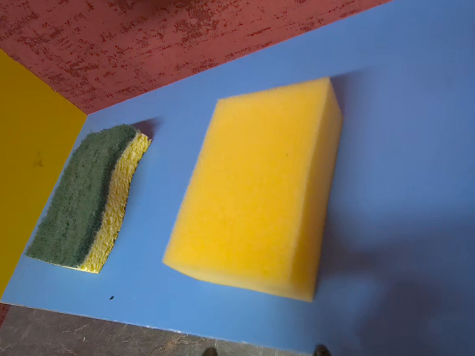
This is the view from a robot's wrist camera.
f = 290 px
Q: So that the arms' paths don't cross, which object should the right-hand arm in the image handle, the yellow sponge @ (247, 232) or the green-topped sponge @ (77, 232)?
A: the yellow sponge
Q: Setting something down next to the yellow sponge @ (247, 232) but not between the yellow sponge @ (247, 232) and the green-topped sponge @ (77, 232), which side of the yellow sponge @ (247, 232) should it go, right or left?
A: right
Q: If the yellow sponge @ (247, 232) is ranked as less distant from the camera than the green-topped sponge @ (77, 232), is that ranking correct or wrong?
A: correct
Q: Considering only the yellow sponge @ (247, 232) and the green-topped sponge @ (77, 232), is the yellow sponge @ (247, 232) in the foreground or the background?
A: the foreground
